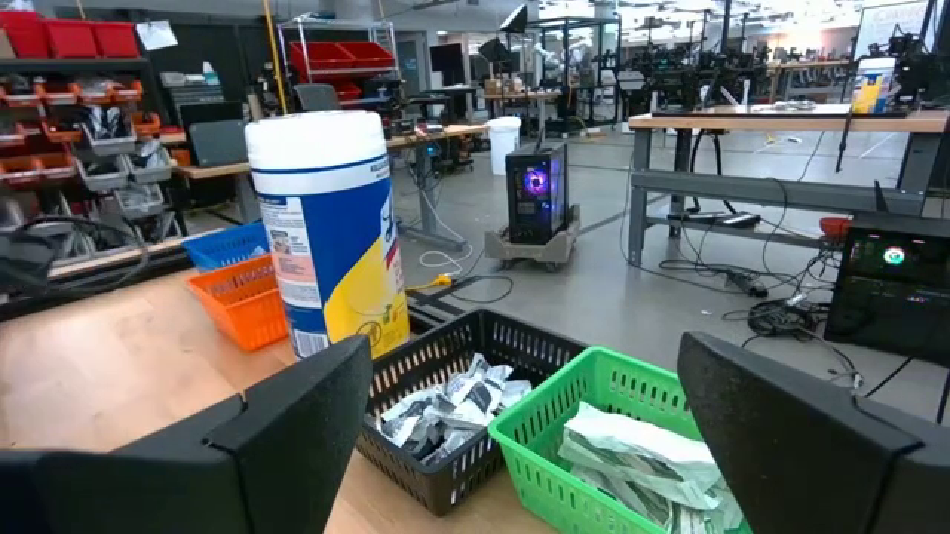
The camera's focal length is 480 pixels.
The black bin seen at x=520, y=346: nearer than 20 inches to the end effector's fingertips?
Yes

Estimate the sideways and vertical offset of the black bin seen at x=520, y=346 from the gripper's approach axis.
0.8 inches right, 5.3 inches down

